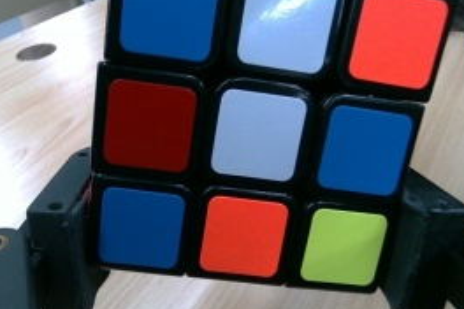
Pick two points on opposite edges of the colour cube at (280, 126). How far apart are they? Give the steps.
Physical size ~ 6.3 cm
Opposite edges: (97, 98), (411, 147)
Size in pixels = sqrt((411 - 97)**2 + (147 - 98)**2) = 318 px
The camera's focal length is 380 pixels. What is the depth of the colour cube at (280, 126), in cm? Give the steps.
Distance = focal length * physical size / size in pixels = 380 * 6.3 / 318 = 7.5 cm
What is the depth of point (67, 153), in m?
0.30
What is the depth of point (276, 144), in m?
0.08
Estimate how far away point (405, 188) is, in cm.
8.2
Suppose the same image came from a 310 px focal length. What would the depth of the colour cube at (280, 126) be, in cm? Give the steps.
Distance = focal length * physical size / size in pixels = 310 * 6.3 / 318 = 6.1 cm
